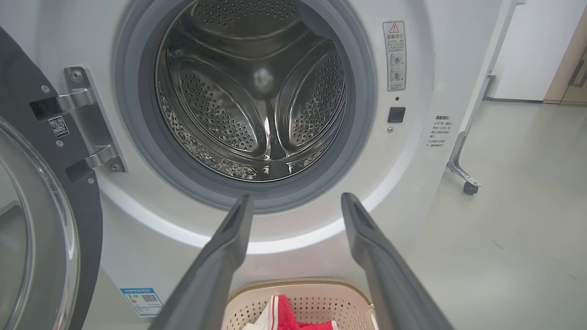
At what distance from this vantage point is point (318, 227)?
39.0 cm

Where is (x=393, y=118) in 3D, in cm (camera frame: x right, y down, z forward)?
(13.7, -7.9, 30.6)

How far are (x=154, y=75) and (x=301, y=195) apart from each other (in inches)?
10.68

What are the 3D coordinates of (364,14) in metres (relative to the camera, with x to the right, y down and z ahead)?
(0.078, -0.179, 0.242)

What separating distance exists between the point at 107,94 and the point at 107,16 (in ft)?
0.27

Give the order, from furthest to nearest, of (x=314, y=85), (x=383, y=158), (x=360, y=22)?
(x=314, y=85) → (x=383, y=158) → (x=360, y=22)

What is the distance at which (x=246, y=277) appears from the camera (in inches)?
17.11

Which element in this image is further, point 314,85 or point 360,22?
point 314,85

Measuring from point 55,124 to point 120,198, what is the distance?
12.8cm

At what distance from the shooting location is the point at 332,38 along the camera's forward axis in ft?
0.90

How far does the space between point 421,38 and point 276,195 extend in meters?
0.28

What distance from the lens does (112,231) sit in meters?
0.34

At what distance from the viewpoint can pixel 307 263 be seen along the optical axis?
0.44 metres

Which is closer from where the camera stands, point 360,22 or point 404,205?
point 360,22

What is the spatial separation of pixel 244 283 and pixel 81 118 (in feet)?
1.23

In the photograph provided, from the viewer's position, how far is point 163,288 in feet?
1.42

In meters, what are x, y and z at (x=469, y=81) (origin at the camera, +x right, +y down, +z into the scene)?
(0.224, -0.120, 0.277)

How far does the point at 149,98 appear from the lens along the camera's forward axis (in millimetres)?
295

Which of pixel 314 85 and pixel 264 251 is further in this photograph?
pixel 314 85

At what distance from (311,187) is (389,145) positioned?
0.13 metres

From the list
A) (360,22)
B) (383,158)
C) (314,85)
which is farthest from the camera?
(314,85)

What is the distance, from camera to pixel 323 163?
33.7 centimetres

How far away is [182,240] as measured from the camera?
36.7 centimetres
